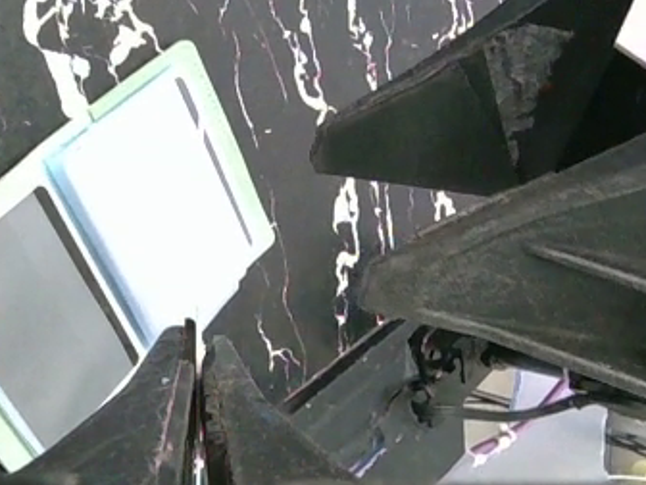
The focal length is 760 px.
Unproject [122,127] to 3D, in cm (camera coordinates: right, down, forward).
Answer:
(-7.5, -4.3, 27.3)

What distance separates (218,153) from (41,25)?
91mm

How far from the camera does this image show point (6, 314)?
240mm

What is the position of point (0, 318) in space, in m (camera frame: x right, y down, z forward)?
(-0.107, 0.025, 0.238)

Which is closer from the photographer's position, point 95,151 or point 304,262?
point 95,151

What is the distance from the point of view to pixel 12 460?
9.84 inches

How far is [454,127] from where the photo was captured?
0.736 ft

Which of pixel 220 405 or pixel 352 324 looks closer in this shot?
pixel 220 405

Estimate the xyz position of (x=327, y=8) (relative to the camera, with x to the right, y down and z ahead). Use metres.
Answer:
(0.001, -0.117, 0.382)

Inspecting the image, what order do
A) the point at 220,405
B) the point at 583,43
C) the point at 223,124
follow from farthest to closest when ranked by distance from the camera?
the point at 223,124, the point at 583,43, the point at 220,405

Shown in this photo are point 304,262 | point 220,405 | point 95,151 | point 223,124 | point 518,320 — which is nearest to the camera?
point 220,405

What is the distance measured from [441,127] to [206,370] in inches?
5.14

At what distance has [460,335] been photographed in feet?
1.681

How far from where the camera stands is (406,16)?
0.440 m

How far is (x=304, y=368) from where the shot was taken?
0.395m

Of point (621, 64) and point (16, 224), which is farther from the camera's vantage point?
point (16, 224)

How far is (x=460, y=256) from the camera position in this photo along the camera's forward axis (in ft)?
0.534

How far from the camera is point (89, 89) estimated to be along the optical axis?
272mm

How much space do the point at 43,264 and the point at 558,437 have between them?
1.869 ft

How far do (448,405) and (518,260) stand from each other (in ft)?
1.192

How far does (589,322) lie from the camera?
17.6 cm

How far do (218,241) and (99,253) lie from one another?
0.062 metres

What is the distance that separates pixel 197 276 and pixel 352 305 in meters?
0.134
